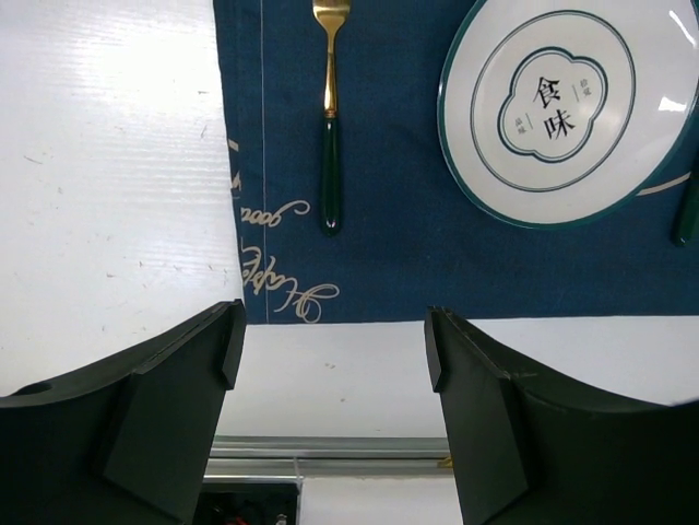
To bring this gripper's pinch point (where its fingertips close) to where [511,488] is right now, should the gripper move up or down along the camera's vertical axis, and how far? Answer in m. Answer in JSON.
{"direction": "down", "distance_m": 0.024}

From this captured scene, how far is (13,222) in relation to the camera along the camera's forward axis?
0.301m

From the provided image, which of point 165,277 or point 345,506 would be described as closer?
point 165,277

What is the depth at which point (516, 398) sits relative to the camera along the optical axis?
0.078 m

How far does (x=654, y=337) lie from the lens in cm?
38.6

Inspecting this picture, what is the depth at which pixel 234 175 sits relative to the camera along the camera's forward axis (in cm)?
29.7

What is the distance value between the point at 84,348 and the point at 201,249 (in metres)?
0.135

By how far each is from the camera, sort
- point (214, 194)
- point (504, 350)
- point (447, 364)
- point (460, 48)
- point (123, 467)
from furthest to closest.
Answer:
1. point (214, 194)
2. point (460, 48)
3. point (447, 364)
4. point (504, 350)
5. point (123, 467)

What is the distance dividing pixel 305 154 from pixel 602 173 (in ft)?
0.715

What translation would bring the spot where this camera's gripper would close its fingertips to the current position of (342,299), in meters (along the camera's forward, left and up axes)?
(0.193, 0.000, -0.009)

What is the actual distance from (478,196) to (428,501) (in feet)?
1.081

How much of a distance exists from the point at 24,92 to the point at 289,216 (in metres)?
0.183

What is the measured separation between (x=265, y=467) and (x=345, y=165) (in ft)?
0.991

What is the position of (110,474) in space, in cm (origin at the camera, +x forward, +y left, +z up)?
(7.2, 4.1, -3.5)

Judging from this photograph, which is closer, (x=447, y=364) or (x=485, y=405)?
(x=485, y=405)

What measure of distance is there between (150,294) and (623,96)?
37.4cm

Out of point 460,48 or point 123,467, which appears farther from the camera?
point 460,48

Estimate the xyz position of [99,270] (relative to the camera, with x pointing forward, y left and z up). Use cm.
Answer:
(32.1, 18.8, -0.3)

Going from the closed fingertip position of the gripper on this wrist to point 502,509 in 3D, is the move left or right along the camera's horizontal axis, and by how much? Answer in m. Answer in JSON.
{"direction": "right", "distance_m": 0.036}

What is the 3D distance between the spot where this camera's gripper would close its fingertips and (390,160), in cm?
18.0

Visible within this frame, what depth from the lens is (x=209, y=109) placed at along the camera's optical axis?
0.281 m

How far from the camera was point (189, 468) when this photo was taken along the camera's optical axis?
0.359 ft

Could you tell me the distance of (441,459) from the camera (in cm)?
43.2

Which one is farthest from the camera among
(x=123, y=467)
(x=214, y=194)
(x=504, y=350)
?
(x=214, y=194)

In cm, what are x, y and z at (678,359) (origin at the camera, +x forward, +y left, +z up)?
(40.0, -31.0, -8.7)

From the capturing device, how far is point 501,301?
0.353 meters

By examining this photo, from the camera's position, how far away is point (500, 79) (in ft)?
0.927
